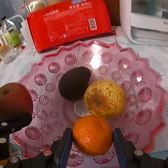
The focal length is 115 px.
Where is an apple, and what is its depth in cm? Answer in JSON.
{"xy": [12, 100], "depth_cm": 11.7}
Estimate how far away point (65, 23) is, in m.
0.305
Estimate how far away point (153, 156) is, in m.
0.168
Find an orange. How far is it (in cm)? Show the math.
Position in the image: (92, 134)
Edge pixels: (72, 135), (112, 135)
Size in the image = 112 - 72 = 40 px
Physical size ~ 3.8 cm
Depth = focal length * physical size / size in the image = 115 * 3.8 / 40 = 10.9 cm
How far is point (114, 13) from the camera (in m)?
0.383
